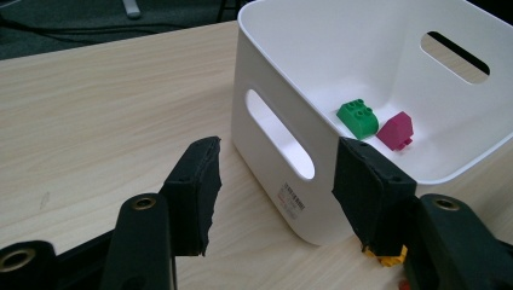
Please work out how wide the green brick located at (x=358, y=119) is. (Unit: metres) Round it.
Approximately 0.05 metres
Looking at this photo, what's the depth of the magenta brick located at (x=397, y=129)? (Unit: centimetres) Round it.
Approximately 32 centimetres
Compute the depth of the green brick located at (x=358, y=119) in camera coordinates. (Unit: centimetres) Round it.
Approximately 33 centimetres
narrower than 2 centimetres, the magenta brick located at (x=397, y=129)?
No
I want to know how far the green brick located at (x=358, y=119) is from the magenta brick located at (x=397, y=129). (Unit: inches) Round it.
Approximately 2 inches
